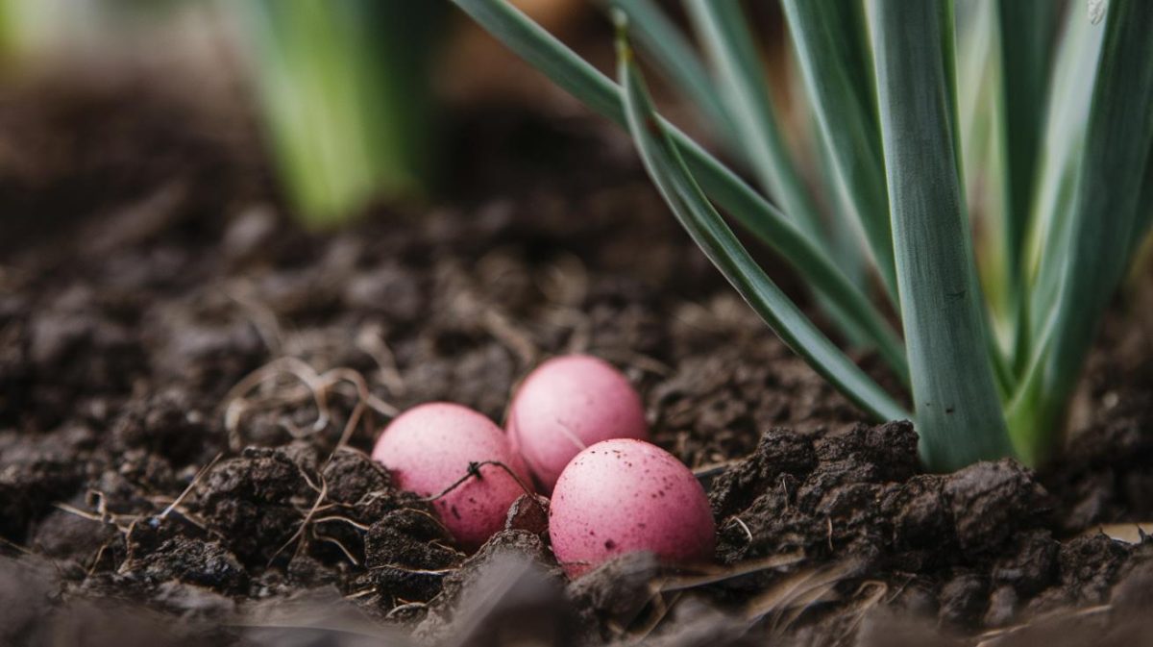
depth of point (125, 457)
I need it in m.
0.272
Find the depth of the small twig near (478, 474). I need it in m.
0.248
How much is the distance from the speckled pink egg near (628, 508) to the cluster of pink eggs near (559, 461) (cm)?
3.3
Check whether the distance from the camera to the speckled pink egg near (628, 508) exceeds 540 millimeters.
No
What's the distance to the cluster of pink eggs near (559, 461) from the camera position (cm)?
25.9
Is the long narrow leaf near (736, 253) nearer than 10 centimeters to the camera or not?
No
